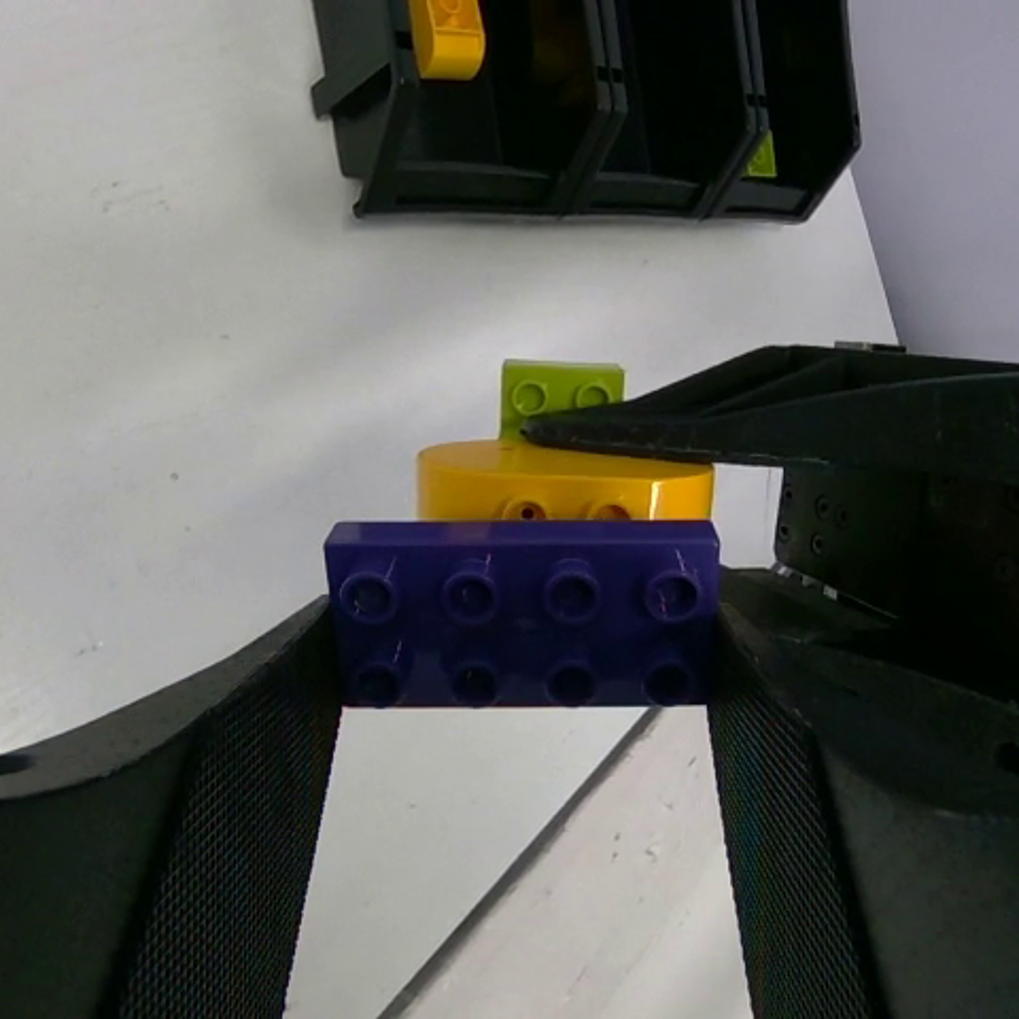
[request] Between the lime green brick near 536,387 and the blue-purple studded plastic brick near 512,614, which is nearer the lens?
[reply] The blue-purple studded plastic brick
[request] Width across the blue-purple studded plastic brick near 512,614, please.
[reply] 1.2 in
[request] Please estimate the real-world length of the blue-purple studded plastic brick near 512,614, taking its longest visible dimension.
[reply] 2.4 in
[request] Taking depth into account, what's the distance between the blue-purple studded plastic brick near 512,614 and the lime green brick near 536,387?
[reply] 2.7 in
